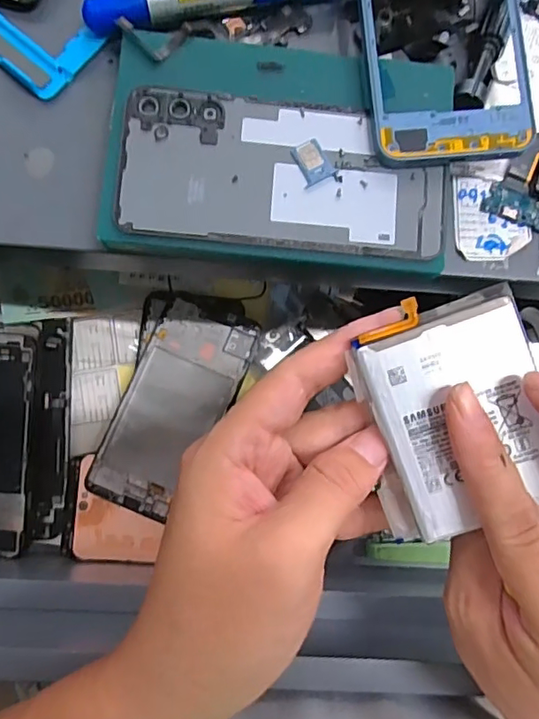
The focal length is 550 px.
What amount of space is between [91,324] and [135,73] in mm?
197

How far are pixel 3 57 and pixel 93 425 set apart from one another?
0.242 metres

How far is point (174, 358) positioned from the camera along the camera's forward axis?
39.2 centimetres

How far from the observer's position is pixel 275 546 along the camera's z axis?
18.0 cm

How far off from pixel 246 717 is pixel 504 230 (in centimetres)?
28.0

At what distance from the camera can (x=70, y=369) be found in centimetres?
40.1

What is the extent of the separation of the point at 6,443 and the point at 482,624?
320 mm

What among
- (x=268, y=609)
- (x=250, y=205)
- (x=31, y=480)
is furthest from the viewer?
(x=31, y=480)

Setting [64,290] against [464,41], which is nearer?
[464,41]

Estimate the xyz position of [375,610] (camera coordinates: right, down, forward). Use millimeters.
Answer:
(64, 151, 328)

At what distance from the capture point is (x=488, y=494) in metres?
0.193

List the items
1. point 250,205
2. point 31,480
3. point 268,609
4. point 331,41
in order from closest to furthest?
point 268,609, point 250,205, point 331,41, point 31,480

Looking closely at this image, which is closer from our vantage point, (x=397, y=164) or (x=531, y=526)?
(x=531, y=526)

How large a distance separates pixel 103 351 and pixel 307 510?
269 millimetres

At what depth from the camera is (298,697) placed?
0.291 m

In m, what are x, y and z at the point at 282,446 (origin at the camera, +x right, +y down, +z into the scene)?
(0.005, 0.034, 0.216)

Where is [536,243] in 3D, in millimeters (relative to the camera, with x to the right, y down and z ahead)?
(138, -60, 282)

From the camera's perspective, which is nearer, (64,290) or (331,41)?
(331,41)

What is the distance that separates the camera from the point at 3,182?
0.884ft

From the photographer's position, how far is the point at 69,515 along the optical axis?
15.45 inches

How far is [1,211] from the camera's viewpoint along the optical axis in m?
0.267

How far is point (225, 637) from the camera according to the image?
0.180m

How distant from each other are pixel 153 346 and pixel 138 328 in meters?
0.029
